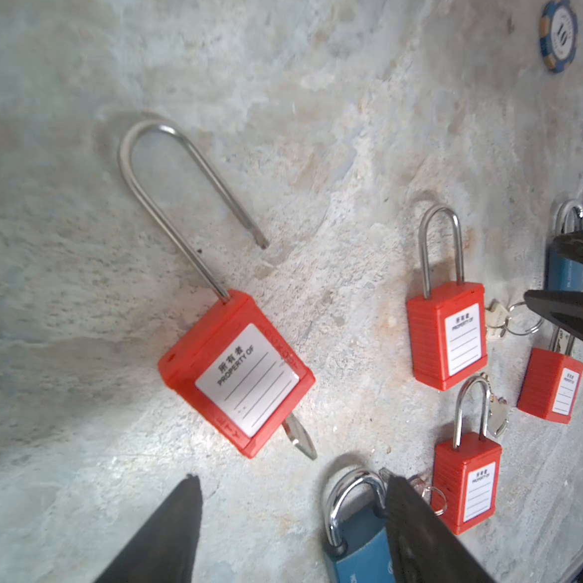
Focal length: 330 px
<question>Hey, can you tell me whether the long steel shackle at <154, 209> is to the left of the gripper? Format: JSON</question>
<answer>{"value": true}</answer>
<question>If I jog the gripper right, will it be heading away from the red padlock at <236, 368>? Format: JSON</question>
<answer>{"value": true}</answer>
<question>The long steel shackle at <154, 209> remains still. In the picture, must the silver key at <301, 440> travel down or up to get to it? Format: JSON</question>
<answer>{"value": "up"}</answer>
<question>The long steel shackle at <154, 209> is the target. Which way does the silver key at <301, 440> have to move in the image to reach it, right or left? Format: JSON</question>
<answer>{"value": "left"}</answer>
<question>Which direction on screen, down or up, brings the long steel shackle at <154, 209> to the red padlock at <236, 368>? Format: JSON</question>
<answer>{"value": "down"}</answer>
